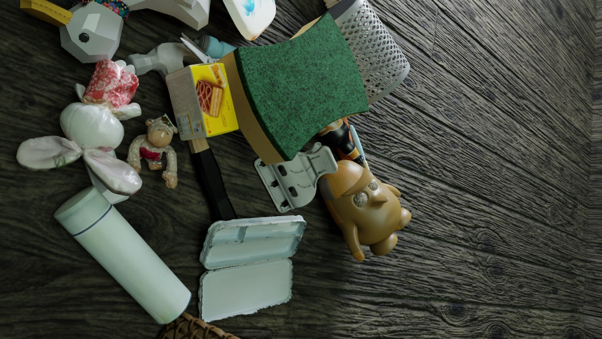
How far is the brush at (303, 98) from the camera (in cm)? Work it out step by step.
Edges: (235, 114), (358, 66)
Actual size across the view ≈ 23.4 cm
Apparent size = √((358 − 235)² + (114 − 66)²) = 132 px
Focal length ≈ 430 px
Distance = focal length × actual size / apparent size = 430 × 23.4 / 132 = 76.2 cm
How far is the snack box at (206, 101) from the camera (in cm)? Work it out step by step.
Edges: (192, 64), (210, 137)
Actual size across the view ≈ 11.5 cm
Apparent size = √((210 − 192)² + (137 − 64)²) = 75 px
Distance = focal length × actual size / apparent size = 430 × 11.5 / 75 = 65.9 cm
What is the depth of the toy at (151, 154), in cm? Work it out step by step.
Edges: (165, 114), (166, 185)
Actual size across the view ≈ 10.8 cm
Apparent size = √((166 − 165)² + (185 − 114)²) = 71 px
Distance = focal length × actual size / apparent size = 430 × 10.8 / 71 = 65.4 cm
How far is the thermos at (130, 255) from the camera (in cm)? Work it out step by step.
Edges: (70, 198), (183, 312)
Actual size across the view ≈ 23.6 cm
Apparent size = √((183 − 70)² + (312 − 198)²) = 161 px
Distance = focal length × actual size / apparent size = 430 × 23.6 / 161 = 63.0 cm
